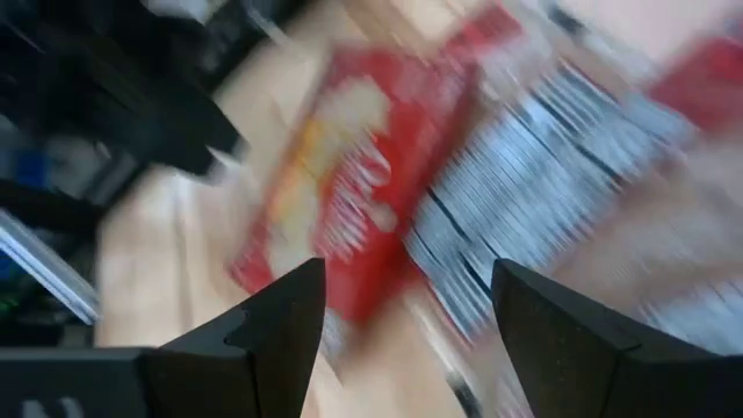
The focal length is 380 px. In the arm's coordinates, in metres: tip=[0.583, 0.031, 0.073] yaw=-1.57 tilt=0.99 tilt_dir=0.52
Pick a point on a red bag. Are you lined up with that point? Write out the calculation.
Red bag: at (375, 141)
Spot straight below the gripper: (499, 314)
Gap right in the picture ≈ -0.045 m
Gap up in the picture ≈ 0.093 m
Picture right, in the arm's axes = (cos(yaw), sin(yaw)) = (cos(-1.57), sin(-1.57)) = (0.001, -1.000)
Picture up, in the arm's axes = (-sin(yaw), cos(yaw)) = (1.000, 0.001)
Move = gap right × picture right + gap up × picture up = -0.045 × (0.001, -1.000) + 0.093 × (1.000, 0.001) = (0.093, 0.045) m
Target = tip + move = (0.583, 0.031) + (0.093, 0.045) = (0.676, 0.076) m
Distance to move = √(0.093² + 0.045²) = 0.103 m
Lined up (within 0.02 m)? 0.103 ≥ 0.02, so no
